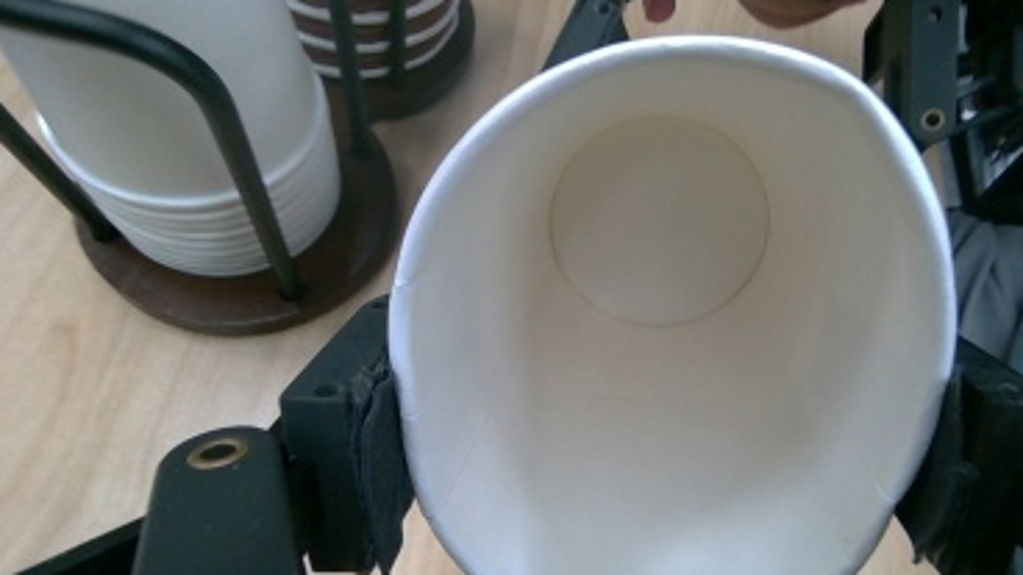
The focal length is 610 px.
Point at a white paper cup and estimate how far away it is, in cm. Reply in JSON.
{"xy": [674, 312], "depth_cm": 12.8}
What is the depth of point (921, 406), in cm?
7.5
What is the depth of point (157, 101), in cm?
13.9
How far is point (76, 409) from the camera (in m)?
0.192
